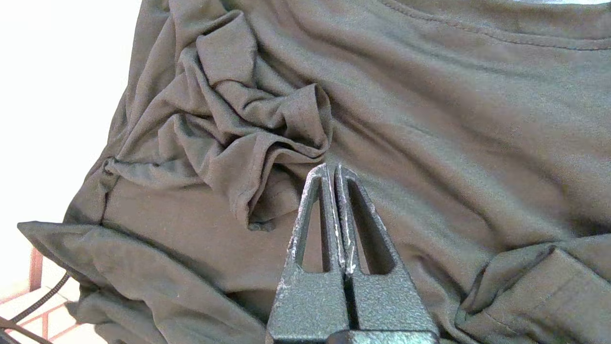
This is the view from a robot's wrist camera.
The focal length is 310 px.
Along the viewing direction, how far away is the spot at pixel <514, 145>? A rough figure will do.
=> Looks like 17 cm.
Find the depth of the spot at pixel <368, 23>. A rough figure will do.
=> Maybe 18 cm.
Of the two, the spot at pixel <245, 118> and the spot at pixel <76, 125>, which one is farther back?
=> The spot at pixel <76, 125>, I'd say.
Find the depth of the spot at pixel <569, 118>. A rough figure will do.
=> It's roughly 16 cm from the lens.
